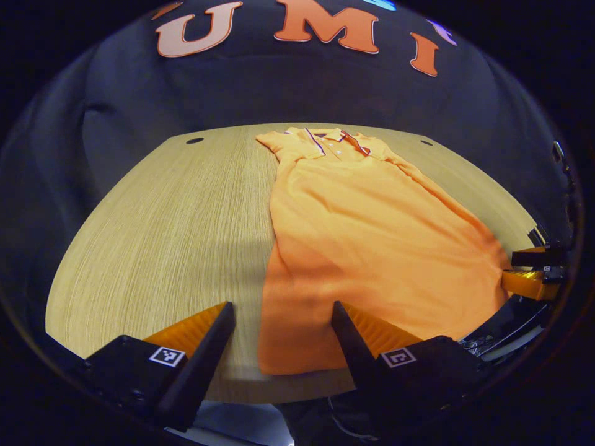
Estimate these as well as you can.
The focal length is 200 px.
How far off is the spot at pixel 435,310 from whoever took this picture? 5.5 inches
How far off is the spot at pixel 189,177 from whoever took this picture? 12.1 inches
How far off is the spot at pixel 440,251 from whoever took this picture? 7.7 inches
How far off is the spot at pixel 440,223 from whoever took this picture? 9.1 inches
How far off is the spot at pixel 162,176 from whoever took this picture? 12.3 inches
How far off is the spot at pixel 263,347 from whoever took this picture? 4.7 inches
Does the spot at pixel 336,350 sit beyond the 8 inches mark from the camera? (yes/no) No
